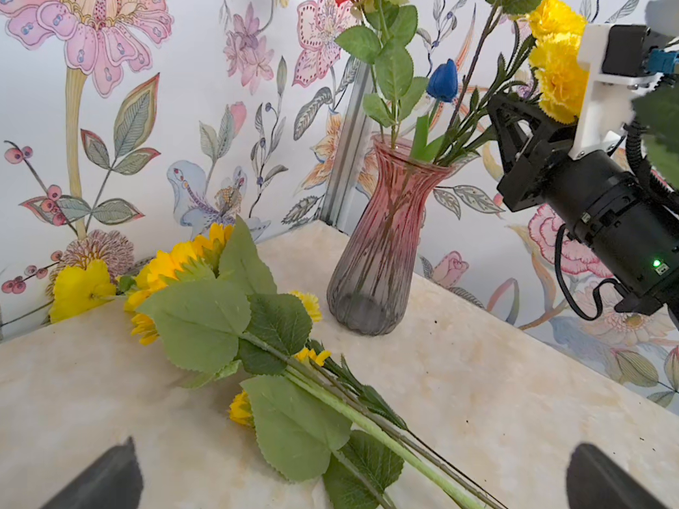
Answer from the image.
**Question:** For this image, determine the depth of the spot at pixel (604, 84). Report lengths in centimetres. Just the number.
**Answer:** 28.9

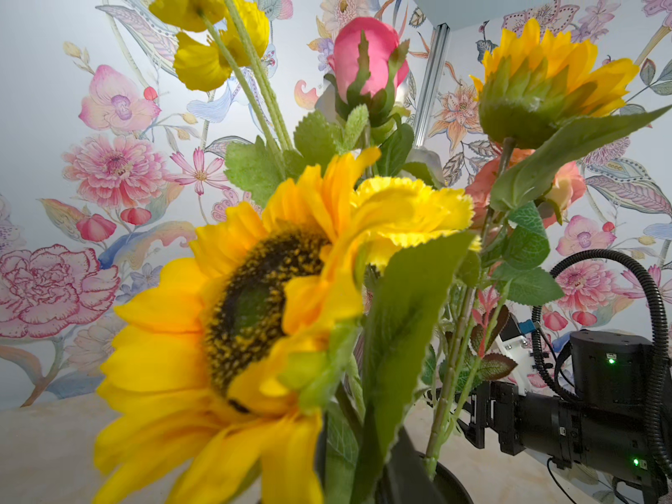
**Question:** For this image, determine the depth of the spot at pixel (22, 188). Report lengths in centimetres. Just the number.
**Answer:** 39.5

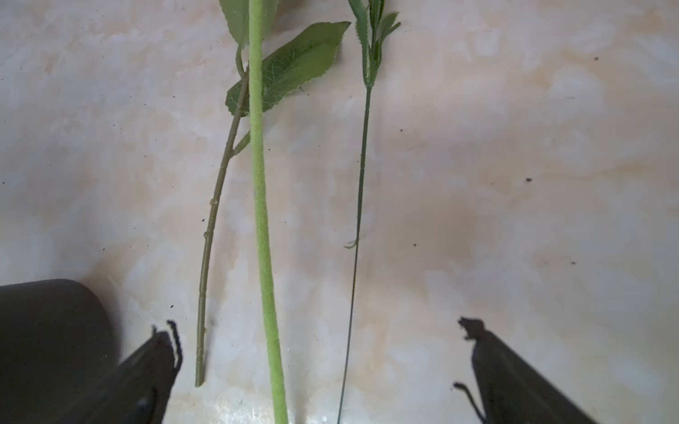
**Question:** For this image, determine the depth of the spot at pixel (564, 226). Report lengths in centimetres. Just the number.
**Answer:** 15.7

